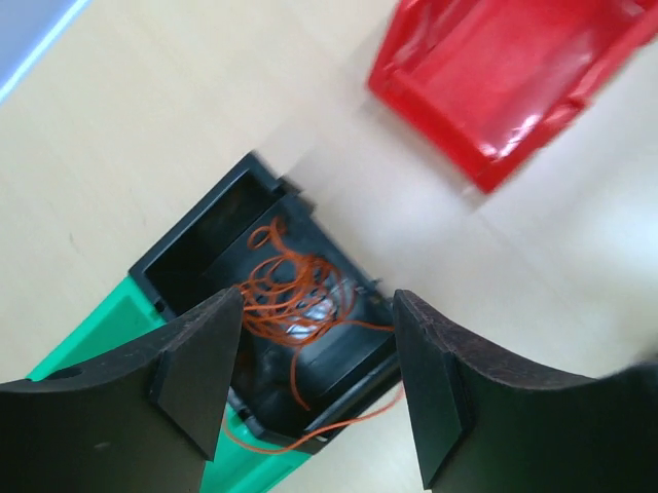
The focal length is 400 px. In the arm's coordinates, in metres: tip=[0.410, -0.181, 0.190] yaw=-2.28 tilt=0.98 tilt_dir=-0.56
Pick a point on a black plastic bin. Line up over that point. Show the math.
Black plastic bin: pixel (345, 370)
Going straight down, the gripper lands at: (357, 290)
Offset right in the image ≈ -0.022 m
Offset up in the image ≈ -0.065 m
Image right, in the arm's axes = (cos(yaw), sin(yaw)) = (cos(-2.28), sin(-2.28)) = (-0.651, -0.759)
Image up, in the arm's axes = (-sin(yaw), cos(yaw)) = (0.759, -0.651)
Move = offset right × image right + offset up × image up = -0.022 × (-0.651, -0.759) + (-0.065) × (0.759, -0.651) = (-0.035, 0.059) m
Target = tip + move = (0.410, -0.181) + (-0.035, 0.059) = (0.375, -0.122) m
Length of the move = √((-0.035)² + 0.059²) = 0.069 m
Lined up before moving (within 0.02 m)? 0.069 ≥ 0.02, so no
